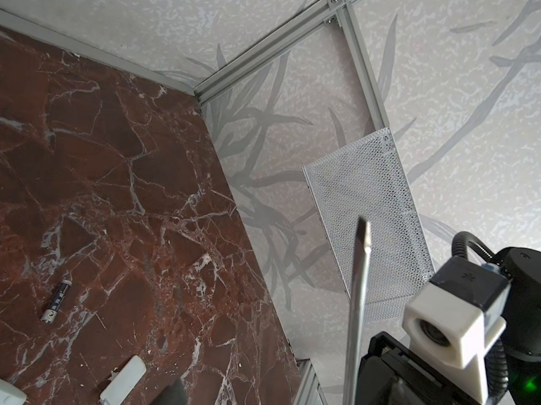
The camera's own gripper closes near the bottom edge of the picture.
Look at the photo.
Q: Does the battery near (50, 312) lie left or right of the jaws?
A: left
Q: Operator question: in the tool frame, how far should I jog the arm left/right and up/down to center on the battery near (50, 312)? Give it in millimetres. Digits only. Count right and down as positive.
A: [-231, 93]
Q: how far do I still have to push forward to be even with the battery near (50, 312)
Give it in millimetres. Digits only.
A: 158
